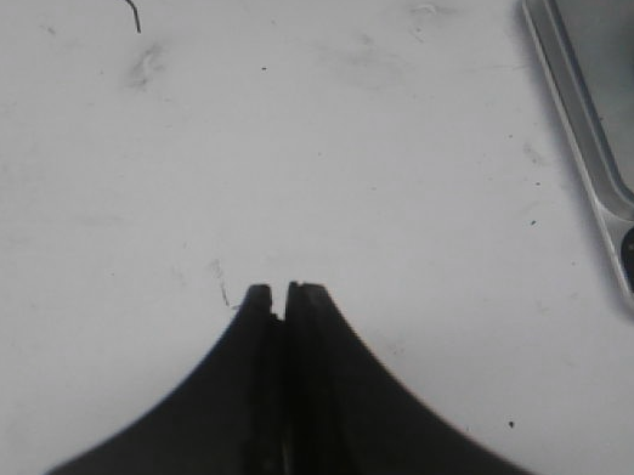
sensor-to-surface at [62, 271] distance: 12.3 in
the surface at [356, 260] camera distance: 12.7 in
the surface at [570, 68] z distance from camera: 12.3 in
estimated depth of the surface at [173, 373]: 12.0 in
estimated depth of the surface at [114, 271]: 12.4 in
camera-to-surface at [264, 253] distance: 12.6 in
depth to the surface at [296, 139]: 13.2 in
